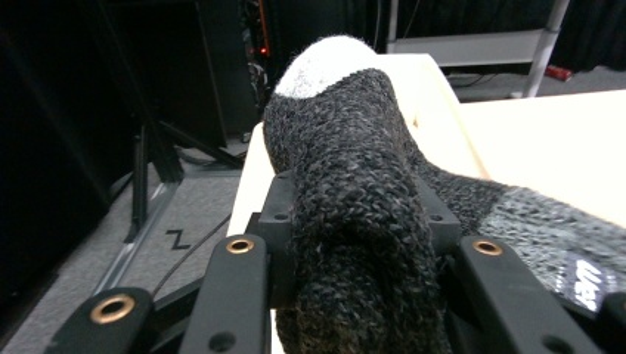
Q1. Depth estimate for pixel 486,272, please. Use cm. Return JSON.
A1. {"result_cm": 6.3}

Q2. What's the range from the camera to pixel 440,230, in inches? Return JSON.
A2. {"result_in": 3.0}

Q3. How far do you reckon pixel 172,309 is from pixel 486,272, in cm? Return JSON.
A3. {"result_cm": 6.4}

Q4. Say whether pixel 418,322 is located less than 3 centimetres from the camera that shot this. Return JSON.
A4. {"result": false}

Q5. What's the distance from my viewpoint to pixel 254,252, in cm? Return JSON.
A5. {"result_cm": 6.9}

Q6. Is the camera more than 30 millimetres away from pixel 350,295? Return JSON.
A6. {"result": true}

